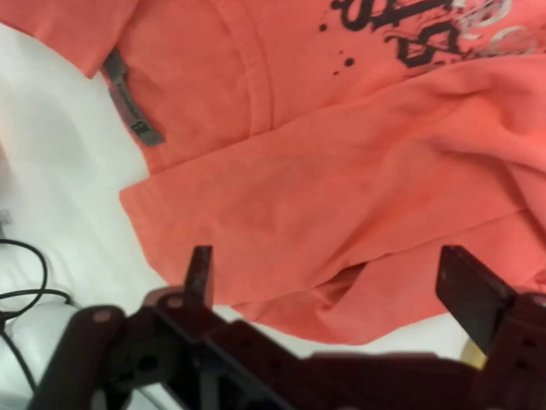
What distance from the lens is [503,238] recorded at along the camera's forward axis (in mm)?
240

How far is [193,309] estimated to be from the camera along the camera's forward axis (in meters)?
0.112

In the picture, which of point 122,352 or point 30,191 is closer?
point 122,352

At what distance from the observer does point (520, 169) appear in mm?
222

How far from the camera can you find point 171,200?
28.3 centimetres

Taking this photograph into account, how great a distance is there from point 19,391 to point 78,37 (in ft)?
0.846

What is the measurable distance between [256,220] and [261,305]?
6.7 cm

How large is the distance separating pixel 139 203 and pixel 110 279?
0.085m

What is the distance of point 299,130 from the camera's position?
250 millimetres

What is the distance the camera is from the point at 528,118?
0.698 feet

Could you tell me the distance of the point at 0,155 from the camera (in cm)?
29.3

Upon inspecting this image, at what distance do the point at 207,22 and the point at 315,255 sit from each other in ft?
0.518

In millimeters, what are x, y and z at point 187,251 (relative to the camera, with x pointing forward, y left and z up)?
(296, 61, -34)

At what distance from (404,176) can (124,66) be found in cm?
17.7

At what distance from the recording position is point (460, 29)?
0.214 m

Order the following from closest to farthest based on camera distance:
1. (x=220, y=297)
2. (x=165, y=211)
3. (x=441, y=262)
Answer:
(x=441, y=262) < (x=165, y=211) < (x=220, y=297)

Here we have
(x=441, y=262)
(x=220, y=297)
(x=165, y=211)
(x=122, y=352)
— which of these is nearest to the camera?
(x=122, y=352)

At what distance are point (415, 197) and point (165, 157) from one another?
6.23 inches

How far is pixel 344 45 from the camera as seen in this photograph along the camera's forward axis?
22.8 cm

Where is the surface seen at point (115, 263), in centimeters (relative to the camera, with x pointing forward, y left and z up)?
(32.4, 12.6, -4.7)

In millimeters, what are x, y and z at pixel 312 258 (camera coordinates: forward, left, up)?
(281, -26, -36)

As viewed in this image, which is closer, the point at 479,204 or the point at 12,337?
the point at 479,204

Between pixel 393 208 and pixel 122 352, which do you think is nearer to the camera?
pixel 122 352
